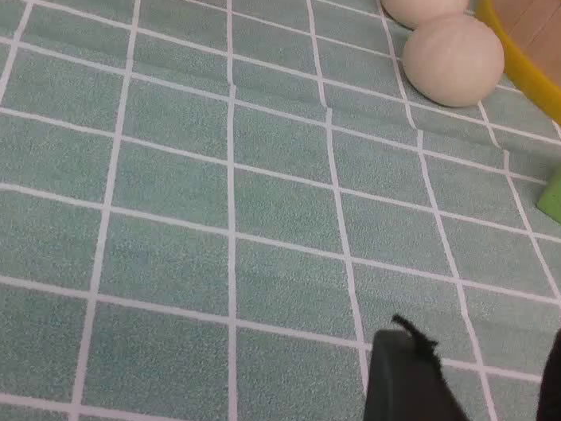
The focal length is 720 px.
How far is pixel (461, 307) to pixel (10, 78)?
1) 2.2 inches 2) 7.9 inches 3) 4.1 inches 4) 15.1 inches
2) 7.9 inches
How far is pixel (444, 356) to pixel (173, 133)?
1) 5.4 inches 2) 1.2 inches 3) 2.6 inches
1) 5.4 inches
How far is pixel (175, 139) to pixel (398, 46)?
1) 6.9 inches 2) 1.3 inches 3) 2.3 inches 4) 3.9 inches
1) 6.9 inches
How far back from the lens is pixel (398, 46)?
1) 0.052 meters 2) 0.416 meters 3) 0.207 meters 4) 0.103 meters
2) 0.416 meters
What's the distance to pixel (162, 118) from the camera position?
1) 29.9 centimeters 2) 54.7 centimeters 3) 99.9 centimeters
1) 29.9 centimeters
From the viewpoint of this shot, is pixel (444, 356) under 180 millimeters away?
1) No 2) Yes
1) No
